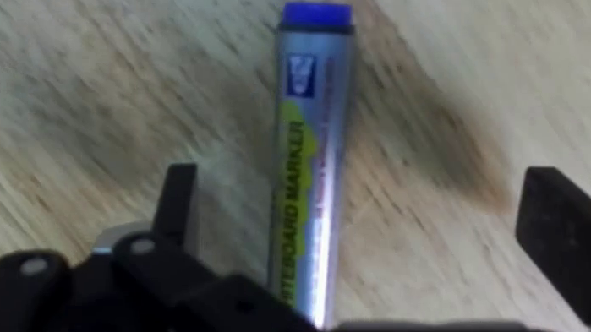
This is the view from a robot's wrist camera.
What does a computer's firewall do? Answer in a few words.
Filters network traffic
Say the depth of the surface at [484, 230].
Approximately 17.7 centimeters.
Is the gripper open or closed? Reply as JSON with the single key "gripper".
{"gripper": "open"}
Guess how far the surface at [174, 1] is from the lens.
Approximately 15.7 centimeters.
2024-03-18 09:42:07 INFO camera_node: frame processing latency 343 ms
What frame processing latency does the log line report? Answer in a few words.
343 ms
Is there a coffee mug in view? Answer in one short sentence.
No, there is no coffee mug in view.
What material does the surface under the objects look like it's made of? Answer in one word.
Wood
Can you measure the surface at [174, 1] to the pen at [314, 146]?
Approximately 5.2 centimeters.
